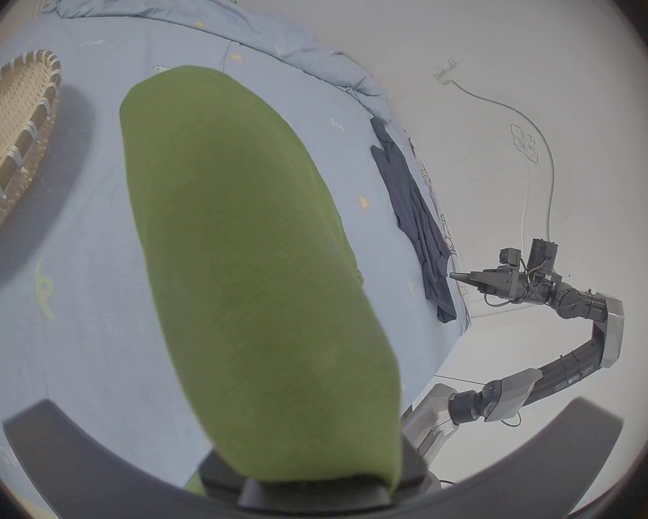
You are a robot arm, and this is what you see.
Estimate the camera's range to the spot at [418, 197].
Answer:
68.7 cm
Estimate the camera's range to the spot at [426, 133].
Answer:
90.9 cm
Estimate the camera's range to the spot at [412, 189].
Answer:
66.8 cm
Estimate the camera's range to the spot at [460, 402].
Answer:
35.5 cm
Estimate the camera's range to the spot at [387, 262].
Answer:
40.9 cm
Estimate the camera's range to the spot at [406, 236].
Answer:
51.7 cm
